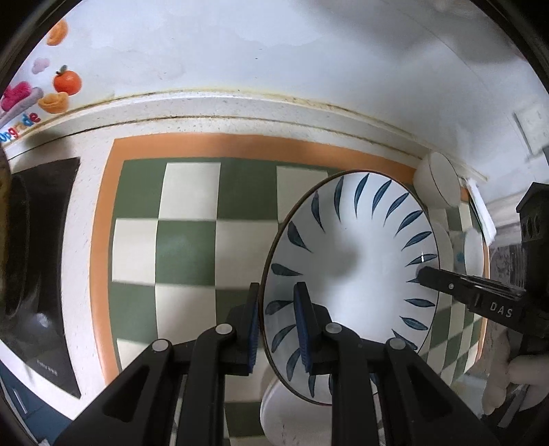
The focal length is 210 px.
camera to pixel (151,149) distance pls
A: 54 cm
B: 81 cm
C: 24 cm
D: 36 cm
C
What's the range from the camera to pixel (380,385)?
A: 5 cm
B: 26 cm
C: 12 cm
A
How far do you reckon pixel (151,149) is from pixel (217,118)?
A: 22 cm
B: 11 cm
B
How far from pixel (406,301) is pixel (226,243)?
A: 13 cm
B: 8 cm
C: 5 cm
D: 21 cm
D
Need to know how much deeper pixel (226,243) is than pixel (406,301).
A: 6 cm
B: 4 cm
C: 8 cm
C
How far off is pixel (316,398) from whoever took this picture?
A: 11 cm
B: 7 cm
A
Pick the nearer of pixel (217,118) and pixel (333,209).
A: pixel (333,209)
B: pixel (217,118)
A
